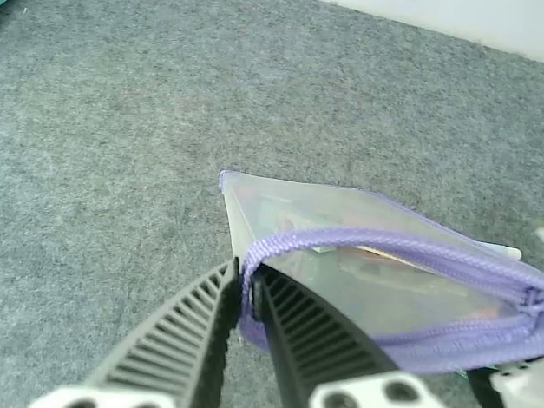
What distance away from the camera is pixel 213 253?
0.984 ft

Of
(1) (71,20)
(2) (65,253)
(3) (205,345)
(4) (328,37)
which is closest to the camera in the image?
(3) (205,345)

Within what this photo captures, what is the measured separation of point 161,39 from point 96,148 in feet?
0.416

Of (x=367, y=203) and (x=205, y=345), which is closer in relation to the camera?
(x=205, y=345)

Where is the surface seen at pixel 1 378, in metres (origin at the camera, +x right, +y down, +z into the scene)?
(-0.174, 0.112, 0.250)

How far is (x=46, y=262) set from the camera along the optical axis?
279 mm

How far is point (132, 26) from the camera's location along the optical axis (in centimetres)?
37.1

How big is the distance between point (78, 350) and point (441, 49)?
0.439 meters

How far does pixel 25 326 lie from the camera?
263 mm

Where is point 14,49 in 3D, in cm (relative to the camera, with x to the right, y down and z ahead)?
(-22.4, -13.4, 34.0)

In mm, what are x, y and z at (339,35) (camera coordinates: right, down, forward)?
(70, -175, 409)

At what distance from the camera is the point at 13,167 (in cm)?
30.0

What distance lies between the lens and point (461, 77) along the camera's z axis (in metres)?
0.412

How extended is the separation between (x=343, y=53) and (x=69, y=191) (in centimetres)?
28.7

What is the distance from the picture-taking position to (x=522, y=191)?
0.368m

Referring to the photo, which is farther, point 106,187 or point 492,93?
point 492,93

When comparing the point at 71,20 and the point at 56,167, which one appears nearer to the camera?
the point at 56,167

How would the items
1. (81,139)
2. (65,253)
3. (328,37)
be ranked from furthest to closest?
(328,37) → (81,139) → (65,253)

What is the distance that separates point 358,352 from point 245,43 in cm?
35.4

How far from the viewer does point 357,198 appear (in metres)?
0.331

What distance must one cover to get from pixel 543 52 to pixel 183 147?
411 millimetres

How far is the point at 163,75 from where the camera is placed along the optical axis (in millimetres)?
355

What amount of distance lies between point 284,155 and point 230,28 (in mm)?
148
